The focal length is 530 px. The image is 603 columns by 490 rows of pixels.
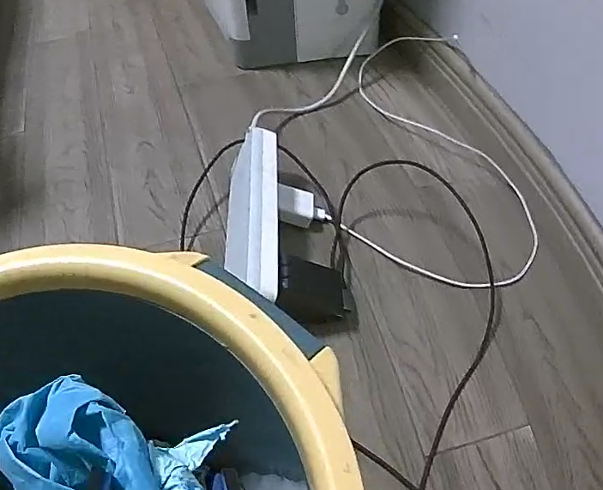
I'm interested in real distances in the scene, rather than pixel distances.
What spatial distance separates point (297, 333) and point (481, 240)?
44.3cm

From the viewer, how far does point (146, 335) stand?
0.23 m

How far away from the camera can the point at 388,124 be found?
71.2 centimetres

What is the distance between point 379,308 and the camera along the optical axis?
20.62 inches

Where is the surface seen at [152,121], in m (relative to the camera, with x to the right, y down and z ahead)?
(-0.198, -0.178, 0.706)

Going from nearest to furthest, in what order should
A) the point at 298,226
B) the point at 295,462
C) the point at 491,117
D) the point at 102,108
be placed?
the point at 295,462, the point at 298,226, the point at 491,117, the point at 102,108

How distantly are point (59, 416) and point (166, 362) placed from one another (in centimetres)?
12.9

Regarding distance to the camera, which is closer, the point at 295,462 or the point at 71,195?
the point at 295,462

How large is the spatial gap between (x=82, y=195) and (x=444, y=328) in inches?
17.57

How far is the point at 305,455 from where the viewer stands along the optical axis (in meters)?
0.17

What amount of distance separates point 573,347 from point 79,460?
0.53 m

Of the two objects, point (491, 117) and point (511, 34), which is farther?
point (491, 117)

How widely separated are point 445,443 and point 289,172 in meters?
0.35

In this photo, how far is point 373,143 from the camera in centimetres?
68.3

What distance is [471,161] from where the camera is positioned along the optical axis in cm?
67.1

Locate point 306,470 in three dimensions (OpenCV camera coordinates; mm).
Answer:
(4, 77, 173)

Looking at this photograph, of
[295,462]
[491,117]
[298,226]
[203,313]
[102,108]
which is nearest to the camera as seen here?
[295,462]

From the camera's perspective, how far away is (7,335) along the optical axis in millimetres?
227

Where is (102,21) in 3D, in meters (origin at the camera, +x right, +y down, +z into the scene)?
(-0.355, -0.460, 0.929)

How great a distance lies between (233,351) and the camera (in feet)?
0.66

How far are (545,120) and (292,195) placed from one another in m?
0.32

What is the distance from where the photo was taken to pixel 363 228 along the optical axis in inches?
23.19

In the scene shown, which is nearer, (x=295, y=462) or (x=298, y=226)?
(x=295, y=462)
